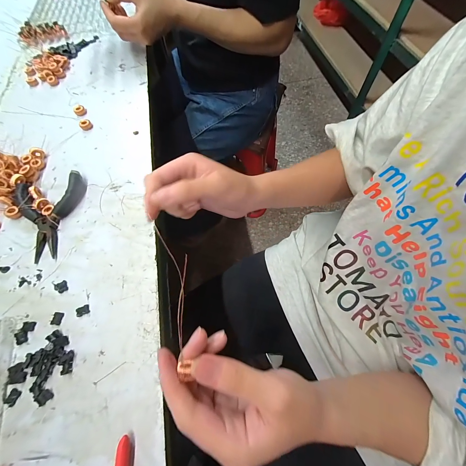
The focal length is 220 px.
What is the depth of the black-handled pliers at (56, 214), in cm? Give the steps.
Opposite edges: (17, 183), (37, 263)
Physical size across the view ≈ 10.9 cm
Size in the image = √((37 - 17)² + (263 - 183)²) = 82 px
Distance = focal length × physical size / size in the image = 220 × 10.9 / 82 = 29.2 cm
